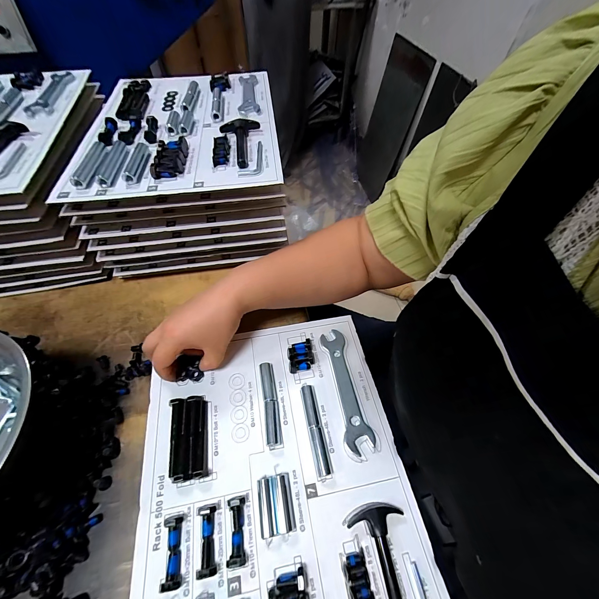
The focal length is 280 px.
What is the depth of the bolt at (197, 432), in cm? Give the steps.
Edges: (197, 396), (198, 478)
Real span across the view ≈ 9.4 cm
Span in pixels = √((198 - 197)² + (478 - 396)²) = 82 px
Depth = focal length × real span / span in pixels = 280 × 9.4 / 82 = 32.1 cm
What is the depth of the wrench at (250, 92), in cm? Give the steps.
Edges: (248, 75), (249, 114)
Real span across the view ≈ 6.8 cm
Span in pixels = √((249 - 248)² + (114 - 75)²) = 39 px
Depth = focal length × real span / span in pixels = 280 × 6.8 / 39 = 48.8 cm
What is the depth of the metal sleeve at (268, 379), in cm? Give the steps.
Edges: (265, 362), (270, 400)
Real span across the view ≈ 4.9 cm
Span in pixels = √((270 - 265)² + (400 - 362)²) = 38 px
Depth = focal length × real span / span in pixels = 280 × 4.9 / 38 = 36.1 cm
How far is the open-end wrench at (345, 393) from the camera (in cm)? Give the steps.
Edges: (323, 334), (361, 457)
Real span across the view ≈ 16.3 cm
Span in pixels = √((361 - 323)² + (457 - 334)²) = 129 px
Depth = focal length × real span / span in pixels = 280 × 16.3 / 129 = 35.4 cm
